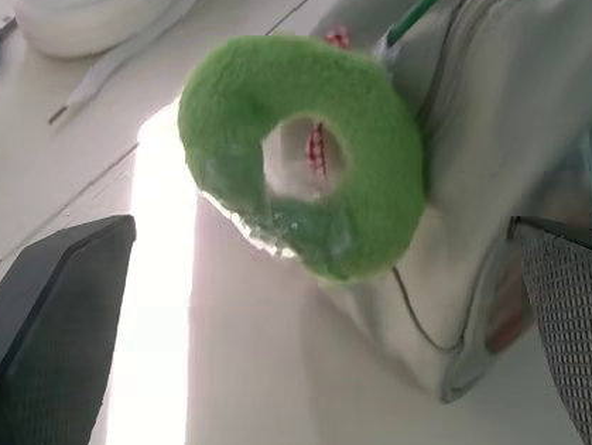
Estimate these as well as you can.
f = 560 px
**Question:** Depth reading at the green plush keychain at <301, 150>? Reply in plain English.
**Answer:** Measured from the camera, the green plush keychain at <301, 150> is 16.2 cm away.

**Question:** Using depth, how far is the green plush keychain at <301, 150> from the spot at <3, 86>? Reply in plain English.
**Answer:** The estimated distance from the spot at <3, 86> to the green plush keychain at <301, 150> is 31.6 cm.

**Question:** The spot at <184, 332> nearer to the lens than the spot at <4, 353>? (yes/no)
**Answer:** No

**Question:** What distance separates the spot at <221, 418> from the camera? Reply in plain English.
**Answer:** The z-distance from the camera to the spot at <221, 418> is 23.6 cm.

